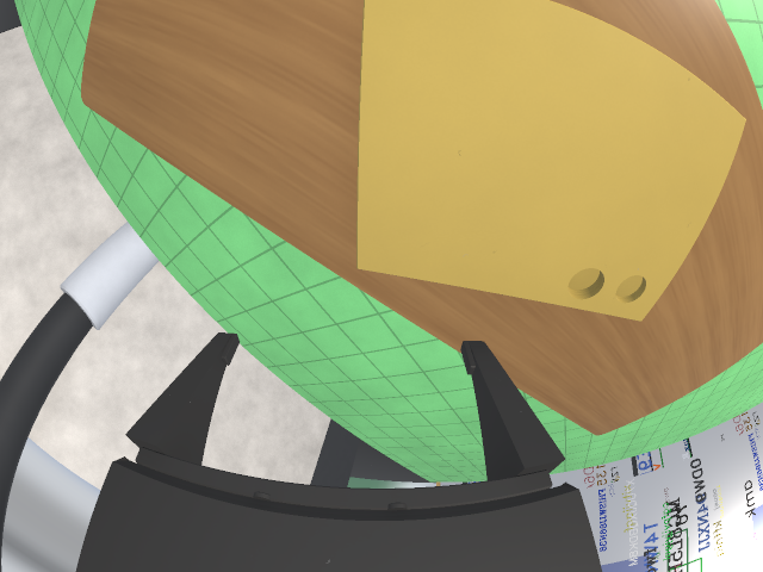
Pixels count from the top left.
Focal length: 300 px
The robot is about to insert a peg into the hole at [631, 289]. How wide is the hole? 1.7 centimeters
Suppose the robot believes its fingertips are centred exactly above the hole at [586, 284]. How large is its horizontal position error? 10.1 centimeters
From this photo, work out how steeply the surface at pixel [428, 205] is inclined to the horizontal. 0 degrees
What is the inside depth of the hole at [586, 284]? 0.6 centimeters
